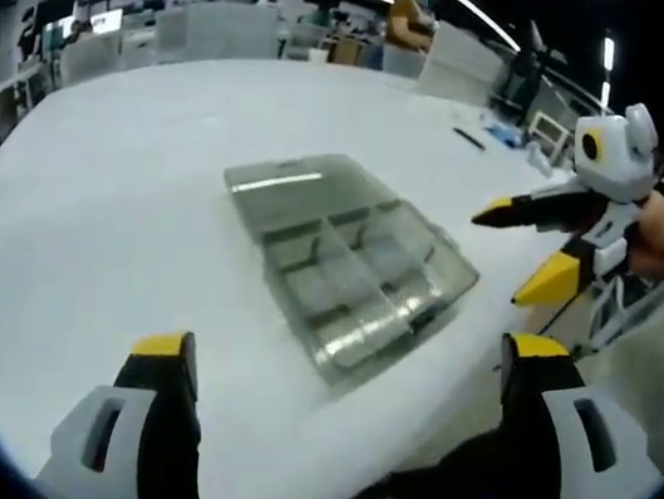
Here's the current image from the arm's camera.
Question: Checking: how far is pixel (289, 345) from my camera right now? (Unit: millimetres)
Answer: Approximately 195 mm

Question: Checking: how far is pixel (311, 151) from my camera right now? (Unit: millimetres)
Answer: Approximately 393 mm

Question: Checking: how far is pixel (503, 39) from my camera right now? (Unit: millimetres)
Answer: Approximately 3111 mm

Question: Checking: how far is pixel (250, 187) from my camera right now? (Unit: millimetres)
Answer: Approximately 279 mm

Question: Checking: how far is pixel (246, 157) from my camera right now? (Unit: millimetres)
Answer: Approximately 346 mm

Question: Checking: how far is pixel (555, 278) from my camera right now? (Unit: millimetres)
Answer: Approximately 118 mm

